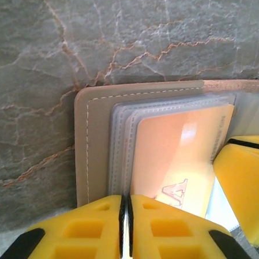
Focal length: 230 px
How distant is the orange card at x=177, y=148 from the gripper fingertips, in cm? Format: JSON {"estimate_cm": 3}
